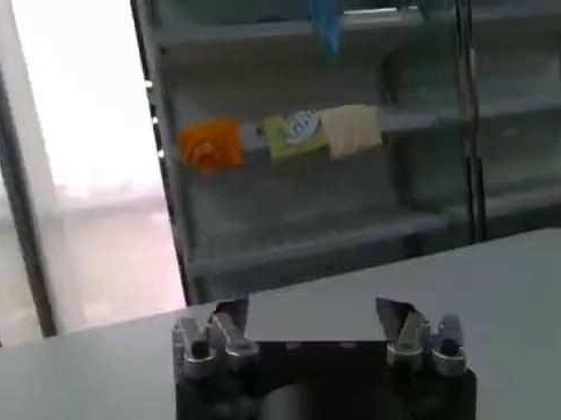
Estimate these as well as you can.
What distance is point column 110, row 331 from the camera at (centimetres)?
Depth: 60.3 cm.

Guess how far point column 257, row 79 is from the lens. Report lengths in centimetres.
Roughly 153.1 cm.

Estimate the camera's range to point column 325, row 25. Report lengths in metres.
The depth is 1.186 m.

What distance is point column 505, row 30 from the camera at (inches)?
56.7 in from the camera.

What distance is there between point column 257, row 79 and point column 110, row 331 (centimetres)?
About 118.9 cm.

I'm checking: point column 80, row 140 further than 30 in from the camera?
yep

